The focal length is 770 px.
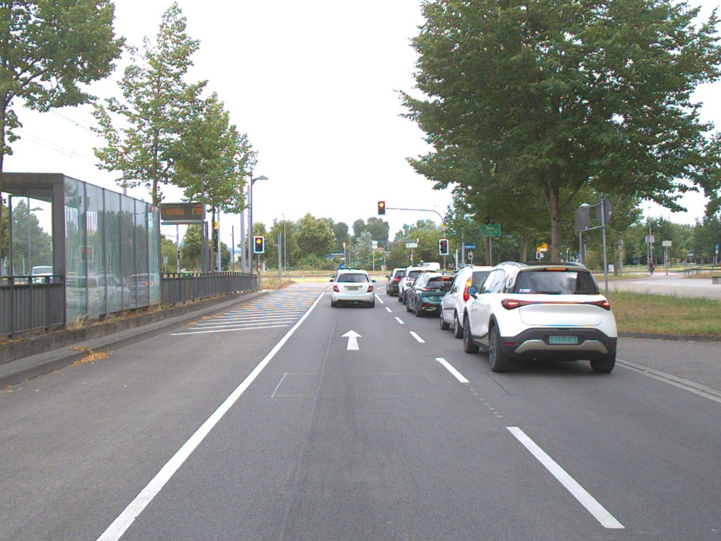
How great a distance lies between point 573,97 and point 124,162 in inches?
528

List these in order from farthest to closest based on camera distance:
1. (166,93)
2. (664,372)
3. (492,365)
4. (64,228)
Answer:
(166,93) > (64,228) > (492,365) > (664,372)

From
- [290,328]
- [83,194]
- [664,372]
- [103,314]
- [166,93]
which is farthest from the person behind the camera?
[166,93]

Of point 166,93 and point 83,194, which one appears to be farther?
point 166,93

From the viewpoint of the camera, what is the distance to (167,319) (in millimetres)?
20697

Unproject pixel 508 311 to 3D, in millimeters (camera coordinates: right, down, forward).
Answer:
(2187, 577, 11404)

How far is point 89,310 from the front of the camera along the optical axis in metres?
15.3

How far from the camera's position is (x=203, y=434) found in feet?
23.4

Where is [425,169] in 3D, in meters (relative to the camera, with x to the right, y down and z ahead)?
(2.68, -3.97, 32.06)

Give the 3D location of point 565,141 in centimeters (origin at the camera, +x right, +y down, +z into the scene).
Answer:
(569, -341, 2143)

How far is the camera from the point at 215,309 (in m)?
26.1

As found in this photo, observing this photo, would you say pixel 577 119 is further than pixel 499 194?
No

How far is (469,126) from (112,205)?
12.1 meters

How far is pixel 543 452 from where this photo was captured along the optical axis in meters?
6.47

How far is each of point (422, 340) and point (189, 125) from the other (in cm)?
1014

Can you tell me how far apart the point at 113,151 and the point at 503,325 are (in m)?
15.3

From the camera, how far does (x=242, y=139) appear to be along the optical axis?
32.4 m

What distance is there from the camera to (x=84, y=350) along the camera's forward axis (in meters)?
13.0

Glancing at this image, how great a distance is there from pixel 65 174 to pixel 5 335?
3.66m

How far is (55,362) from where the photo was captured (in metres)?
11.6

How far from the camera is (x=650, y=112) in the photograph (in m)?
22.7

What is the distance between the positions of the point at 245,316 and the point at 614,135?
39.4 feet

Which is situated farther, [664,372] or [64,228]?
[64,228]
